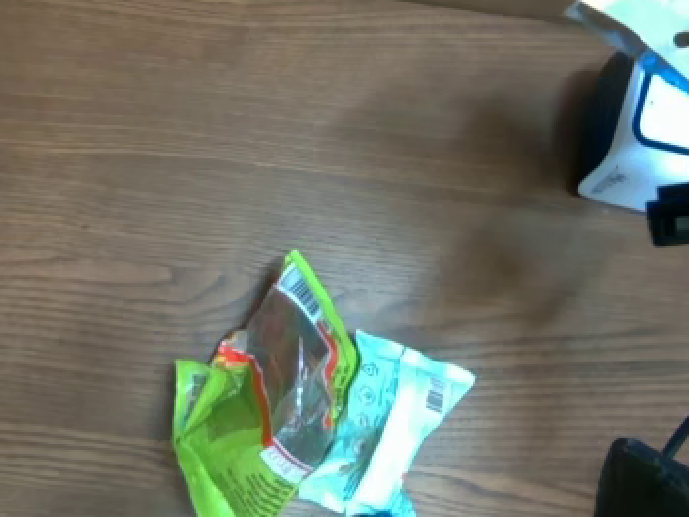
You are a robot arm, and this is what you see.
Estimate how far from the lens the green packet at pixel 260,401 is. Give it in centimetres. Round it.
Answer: around 41 centimetres
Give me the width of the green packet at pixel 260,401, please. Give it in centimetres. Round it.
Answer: around 10 centimetres
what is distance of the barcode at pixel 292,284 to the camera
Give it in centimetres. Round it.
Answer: around 43 centimetres
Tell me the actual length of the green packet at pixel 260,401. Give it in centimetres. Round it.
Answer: around 14 centimetres
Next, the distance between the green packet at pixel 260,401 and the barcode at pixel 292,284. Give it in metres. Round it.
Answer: around 0.08 metres
